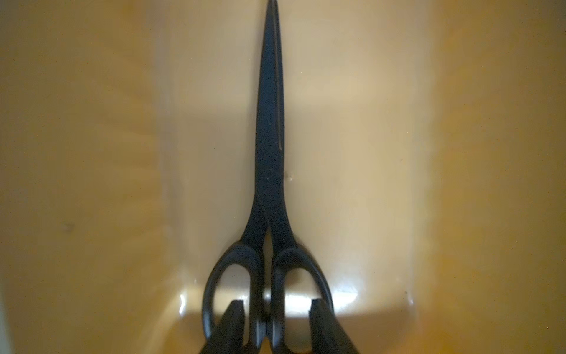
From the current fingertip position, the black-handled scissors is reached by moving 0.017 m left, 0.012 m up and 0.016 m forward.
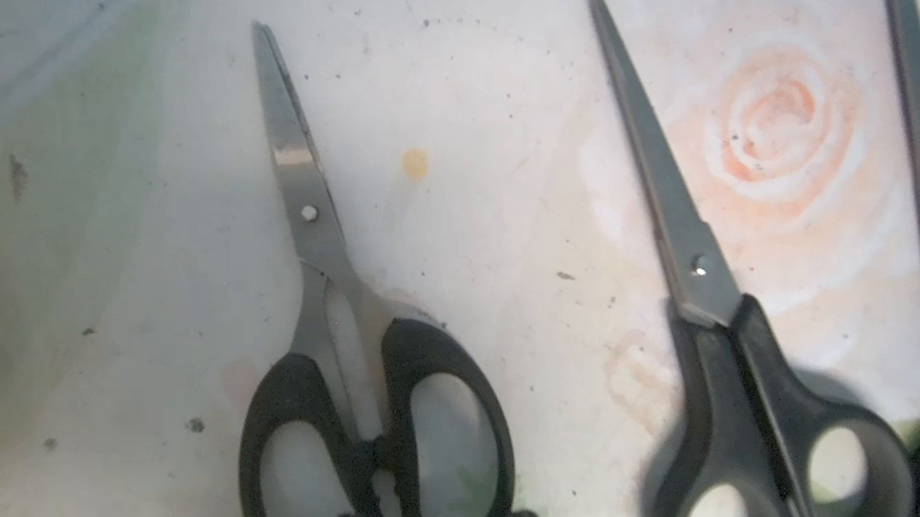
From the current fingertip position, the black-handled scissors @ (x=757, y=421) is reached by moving 0.073 m right, 0.009 m up and 0.015 m forward.
